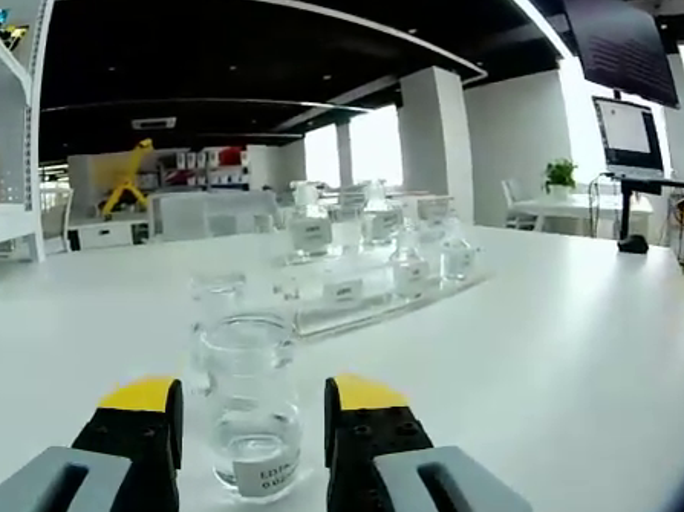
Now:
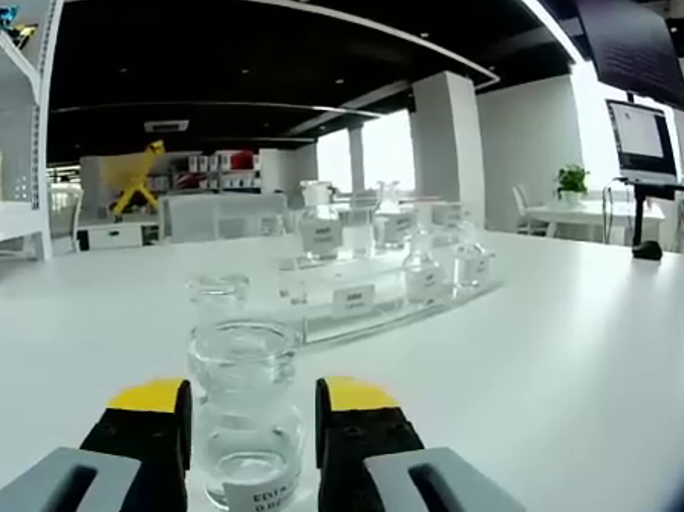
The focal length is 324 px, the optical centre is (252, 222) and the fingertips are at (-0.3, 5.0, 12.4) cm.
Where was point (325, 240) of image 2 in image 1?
[314, 237]
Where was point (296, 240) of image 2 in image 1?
[286, 237]
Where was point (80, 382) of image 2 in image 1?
[74, 380]
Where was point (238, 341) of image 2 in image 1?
[243, 332]
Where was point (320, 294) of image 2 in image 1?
[311, 289]
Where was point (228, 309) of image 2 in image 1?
[230, 305]
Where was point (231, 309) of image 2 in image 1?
[232, 305]
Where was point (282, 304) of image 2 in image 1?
[276, 300]
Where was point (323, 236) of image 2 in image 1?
[313, 233]
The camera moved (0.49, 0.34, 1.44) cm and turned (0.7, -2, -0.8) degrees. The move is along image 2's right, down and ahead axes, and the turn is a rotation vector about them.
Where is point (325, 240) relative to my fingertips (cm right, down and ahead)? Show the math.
In image 1: (314, 237)
Lens distortion: small
With the camera's turn undone = (314, 237) rotated by (-0.7, 2, 0.8) degrees = (326, 242)
Disparity in y = 242 - 240 = 2 px, too small to triangulate
Depth: about 34.3 cm
Right of the camera = (x - centre x) * depth / focal length = (325 - 252) * 34.3 / 324 = 7.7 cm
Down from the camera = (y - centre y) * depth / focal length = (240 - 222) * 34.3 / 324 = 1.9 cm
Offset = (right, down, depth) - fingertips = (7.7, 1.9, 34.3) - (-0.3, 5.0, 12.4) = (8.0, -3.1, 21.9) cm
Would closing now pinch that exact spot? no
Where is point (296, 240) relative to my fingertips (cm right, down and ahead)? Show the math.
In image 1: (286, 237)
Lens distortion: small
With the camera's turn undone = (286, 237) rotated by (-0.7, 2, 0.8) degrees = (297, 242)
Disparity in y = 242 - 240 = 2 px, too small to triangulate
Depth: about 37.3 cm
Right of the camera = (x - centre x) * depth / focal length = (296 - 252) * 37.3 / 324 = 5.1 cm
Down from the camera = (y - centre y) * depth / focal length = (240 - 222) * 37.3 / 324 = 2.1 cm
Offset = (right, down, depth) - fingertips = (5.1, 2.1, 37.3) - (-0.3, 5.0, 12.4) = (5.4, -2.9, 24.9) cm
Would closing now pinch that exact spot? no
